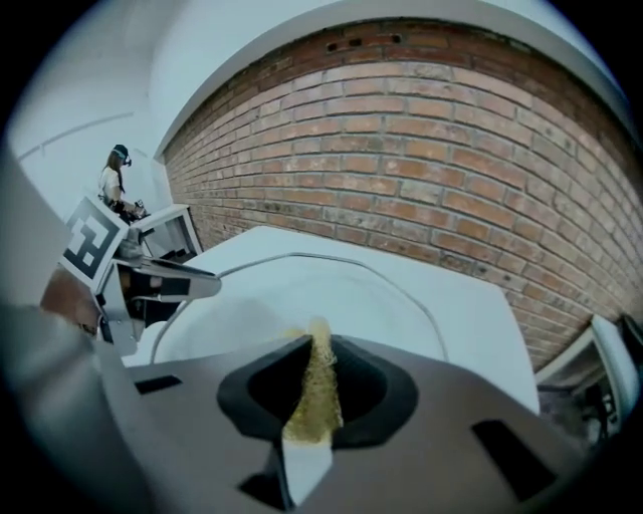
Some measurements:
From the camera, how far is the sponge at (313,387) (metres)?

0.084 m

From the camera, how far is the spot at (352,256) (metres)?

0.373 m

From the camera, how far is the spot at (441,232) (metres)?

0.374 m

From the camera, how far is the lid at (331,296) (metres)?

0.262 m

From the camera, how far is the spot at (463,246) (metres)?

0.354 m

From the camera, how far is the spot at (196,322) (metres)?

0.198 m

